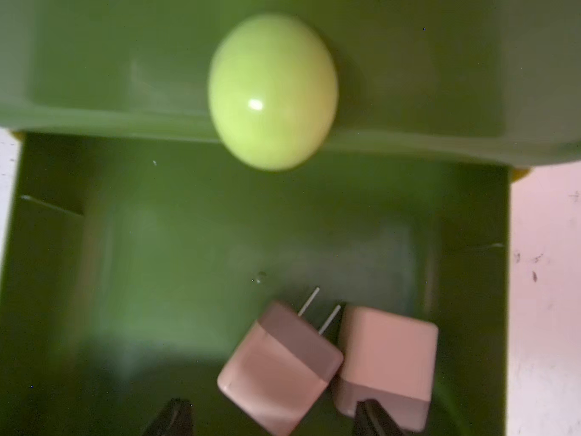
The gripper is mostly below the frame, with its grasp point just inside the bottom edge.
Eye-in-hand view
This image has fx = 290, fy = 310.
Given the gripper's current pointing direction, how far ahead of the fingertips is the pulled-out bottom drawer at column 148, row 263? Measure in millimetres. 72 mm
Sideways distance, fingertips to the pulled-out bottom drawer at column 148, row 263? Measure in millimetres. left by 73 mm
